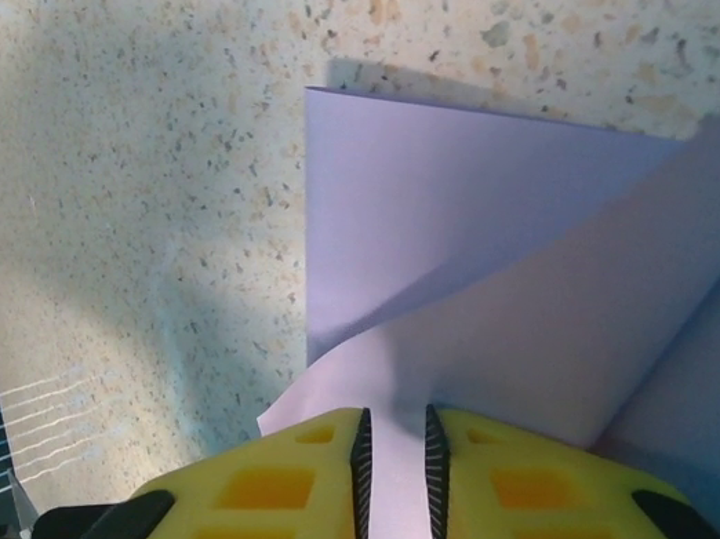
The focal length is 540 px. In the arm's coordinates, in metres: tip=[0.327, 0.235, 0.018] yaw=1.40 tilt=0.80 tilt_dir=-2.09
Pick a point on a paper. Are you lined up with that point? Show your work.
Paper: at (607, 232)
Where the gripper would land, going straight down: (424, 419)
Gap right in the picture ≈ 0.030 m
Gap up in the picture ≈ 0.039 m
Picture right, in the arm's axes = (cos(yaw), sin(yaw)) = (cos(1.40), sin(1.40)) = (0.170, 0.985)
Picture up, in the arm's axes = (-sin(yaw), cos(yaw)) = (-0.985, 0.170)
Move = gap right × picture right + gap up × picture up = 0.030 × (0.170, 0.985) + 0.039 × (-0.985, 0.170) = (-0.033, 0.036) m
New position = tip + move = (0.327, 0.235) + (-0.033, 0.036) = (0.294, 0.271) m
Length of the move = √((-0.033)² + 0.036²) = 0.049 m
Lined up (within 0.02 m)? 0.049 ≥ 0.02, so no
